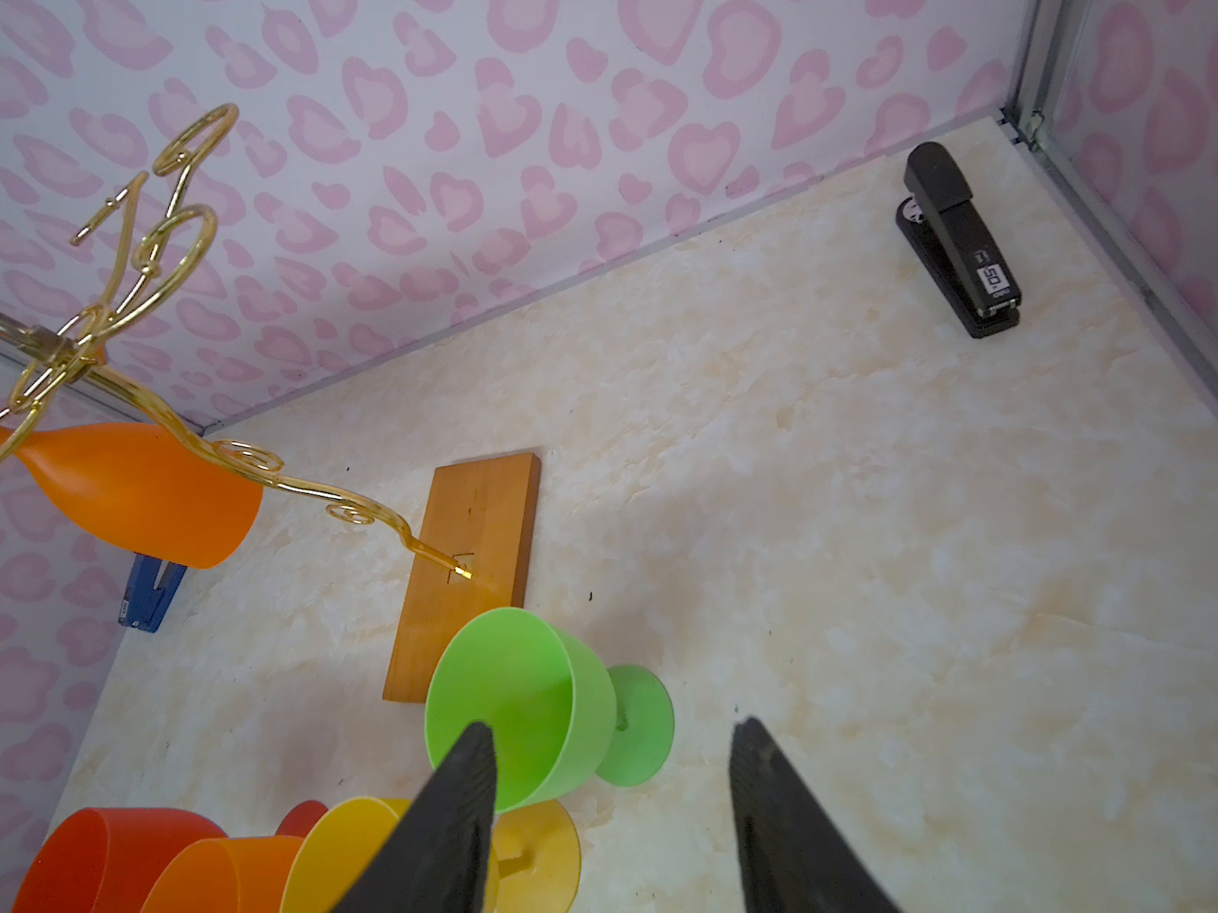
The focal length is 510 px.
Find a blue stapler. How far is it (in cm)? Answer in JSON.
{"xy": [151, 587], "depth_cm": 65.1}
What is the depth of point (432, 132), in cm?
50.5
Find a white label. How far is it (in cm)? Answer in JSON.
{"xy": [993, 277], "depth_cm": 36.8}
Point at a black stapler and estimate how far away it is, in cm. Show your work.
Pixel: (942, 226)
Edges: (909, 157), (996, 332)
Size in the image = sqrt((996 - 909)**2 + (332 - 157)**2) = 195 px
Actual size ~ 14.9 cm
Distance = focal length * actual size / size in the image = 510 * 14.9 / 195 = 39.0 cm
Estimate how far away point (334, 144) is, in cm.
51.0
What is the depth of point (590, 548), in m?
0.449
